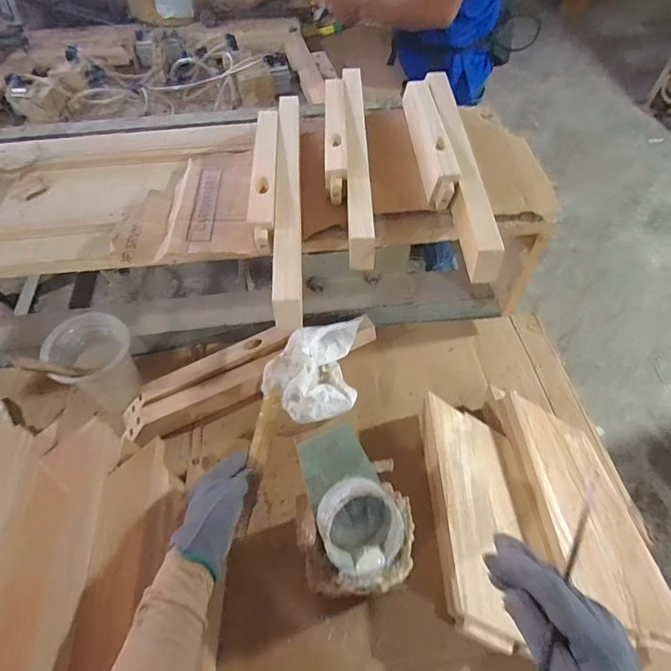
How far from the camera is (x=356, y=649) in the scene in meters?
0.543

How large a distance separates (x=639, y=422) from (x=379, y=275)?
1.277 metres

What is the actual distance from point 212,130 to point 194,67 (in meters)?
0.626

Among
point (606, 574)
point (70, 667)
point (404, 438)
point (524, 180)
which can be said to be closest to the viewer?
point (70, 667)

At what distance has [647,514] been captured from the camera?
133.1 cm

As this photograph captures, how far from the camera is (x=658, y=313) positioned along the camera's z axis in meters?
1.789

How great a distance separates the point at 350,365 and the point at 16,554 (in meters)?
0.510

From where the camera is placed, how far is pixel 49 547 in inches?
16.23

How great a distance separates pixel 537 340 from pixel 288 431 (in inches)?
18.65

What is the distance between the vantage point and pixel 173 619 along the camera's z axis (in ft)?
1.214

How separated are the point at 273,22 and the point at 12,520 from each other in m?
1.538

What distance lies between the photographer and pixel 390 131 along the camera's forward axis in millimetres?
725

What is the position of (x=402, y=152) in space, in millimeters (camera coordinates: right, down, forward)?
(105, -288, 693)

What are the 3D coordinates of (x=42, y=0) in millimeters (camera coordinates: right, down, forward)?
(-933, -1066, 1400)

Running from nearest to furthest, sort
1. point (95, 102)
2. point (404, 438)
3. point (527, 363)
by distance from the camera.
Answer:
point (404, 438) < point (527, 363) < point (95, 102)

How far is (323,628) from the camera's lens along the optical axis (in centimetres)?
55.5

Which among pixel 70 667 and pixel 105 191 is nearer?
pixel 70 667

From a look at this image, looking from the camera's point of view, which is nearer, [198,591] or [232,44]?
[198,591]

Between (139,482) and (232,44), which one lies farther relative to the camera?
(232,44)

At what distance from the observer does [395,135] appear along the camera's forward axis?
71.6 cm

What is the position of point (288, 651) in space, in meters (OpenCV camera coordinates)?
(-0.058, 0.390, 0.543)

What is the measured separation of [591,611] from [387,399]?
17.81 inches

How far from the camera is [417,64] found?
124.1 cm
